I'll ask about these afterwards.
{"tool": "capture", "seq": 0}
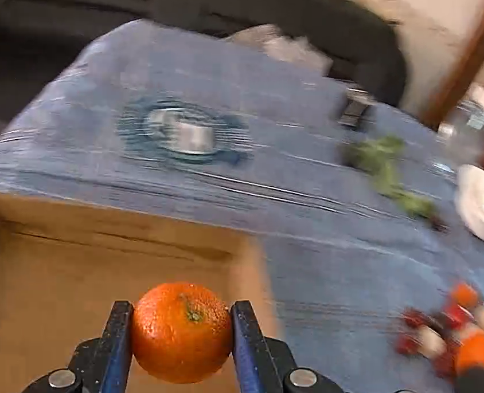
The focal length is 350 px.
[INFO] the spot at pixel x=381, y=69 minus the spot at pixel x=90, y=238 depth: 106.5 cm
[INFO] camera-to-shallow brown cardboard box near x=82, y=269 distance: 23.1 cm
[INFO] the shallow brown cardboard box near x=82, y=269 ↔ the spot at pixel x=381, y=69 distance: 140.9 cm
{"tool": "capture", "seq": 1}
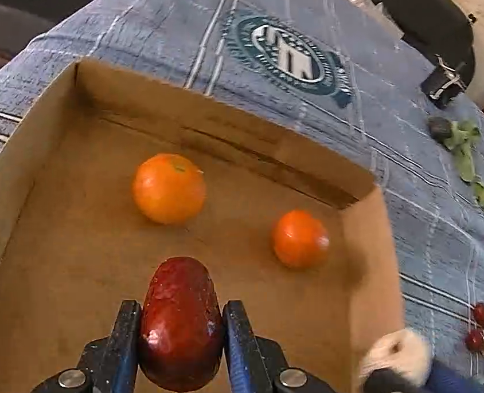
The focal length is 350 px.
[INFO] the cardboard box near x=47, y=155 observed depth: 15.6 cm
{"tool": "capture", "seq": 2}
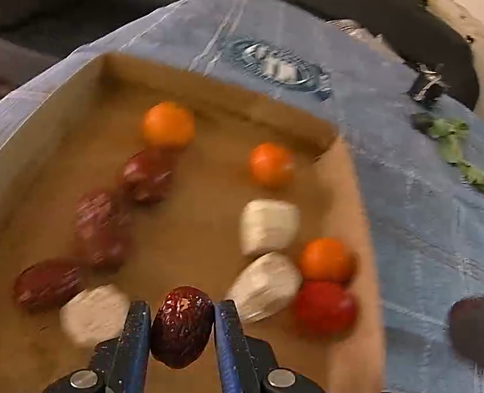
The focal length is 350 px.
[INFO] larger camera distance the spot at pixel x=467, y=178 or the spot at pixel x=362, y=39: the spot at pixel x=362, y=39
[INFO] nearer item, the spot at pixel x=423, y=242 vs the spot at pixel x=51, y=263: the spot at pixel x=51, y=263
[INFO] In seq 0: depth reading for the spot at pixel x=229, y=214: 33.1 cm
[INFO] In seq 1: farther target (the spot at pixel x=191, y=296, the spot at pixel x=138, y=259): the spot at pixel x=138, y=259
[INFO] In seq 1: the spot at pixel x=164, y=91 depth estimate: 18.2 cm
